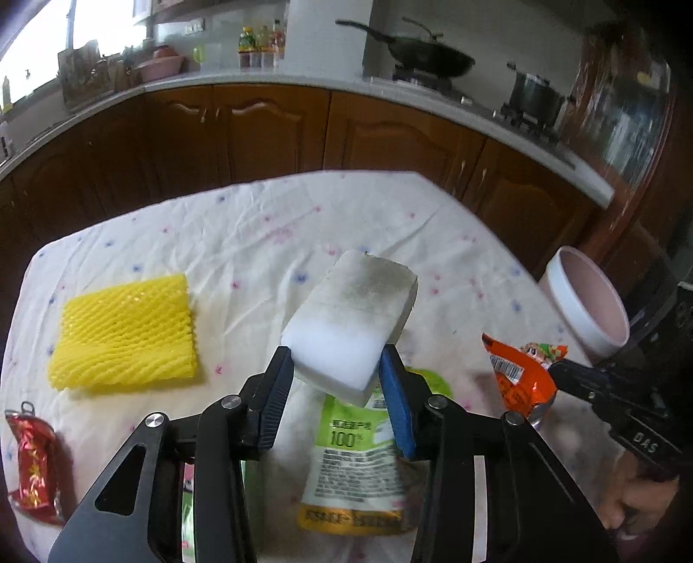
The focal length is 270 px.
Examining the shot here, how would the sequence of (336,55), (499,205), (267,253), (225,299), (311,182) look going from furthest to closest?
1. (336,55)
2. (499,205)
3. (311,182)
4. (267,253)
5. (225,299)

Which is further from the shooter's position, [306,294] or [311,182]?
[311,182]

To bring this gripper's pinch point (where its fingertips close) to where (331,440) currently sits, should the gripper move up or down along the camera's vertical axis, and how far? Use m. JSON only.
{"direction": "down", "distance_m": 0.062}

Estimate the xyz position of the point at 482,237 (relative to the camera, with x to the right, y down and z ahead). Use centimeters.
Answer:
(19.9, -6.4, 31.7)

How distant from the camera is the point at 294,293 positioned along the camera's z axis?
8.93 inches

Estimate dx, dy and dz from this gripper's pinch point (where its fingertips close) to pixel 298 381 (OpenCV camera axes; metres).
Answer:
(-0.025, 0.033, 0.048)

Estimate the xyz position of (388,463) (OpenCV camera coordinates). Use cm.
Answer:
(2.9, 9.4, 11.7)

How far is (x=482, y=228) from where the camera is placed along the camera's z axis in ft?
1.09

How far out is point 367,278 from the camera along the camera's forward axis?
141mm

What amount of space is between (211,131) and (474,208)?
0.97 m

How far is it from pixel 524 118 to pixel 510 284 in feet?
2.75

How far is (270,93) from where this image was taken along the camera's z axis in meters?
0.67

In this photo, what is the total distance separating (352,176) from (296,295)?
23.0 centimetres

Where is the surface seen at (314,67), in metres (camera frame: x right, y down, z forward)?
(-0.076, -0.861, 0.799)

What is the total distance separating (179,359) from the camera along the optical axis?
15.4cm

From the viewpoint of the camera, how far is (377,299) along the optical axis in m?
0.13

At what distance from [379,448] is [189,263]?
22.6cm

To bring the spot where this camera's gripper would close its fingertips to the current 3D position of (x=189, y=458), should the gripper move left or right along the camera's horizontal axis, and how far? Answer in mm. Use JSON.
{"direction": "left", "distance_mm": 47}

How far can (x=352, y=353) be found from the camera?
11.2 cm

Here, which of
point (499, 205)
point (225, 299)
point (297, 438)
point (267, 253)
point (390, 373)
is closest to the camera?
point (390, 373)

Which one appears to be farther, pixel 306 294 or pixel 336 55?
pixel 336 55

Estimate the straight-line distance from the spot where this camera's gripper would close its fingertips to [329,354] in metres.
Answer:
0.02

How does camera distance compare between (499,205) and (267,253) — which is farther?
(499,205)

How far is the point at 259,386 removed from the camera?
91 millimetres

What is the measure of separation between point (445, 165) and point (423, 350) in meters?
0.66

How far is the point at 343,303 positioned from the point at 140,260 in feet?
0.76

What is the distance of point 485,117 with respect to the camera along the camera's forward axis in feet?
1.84
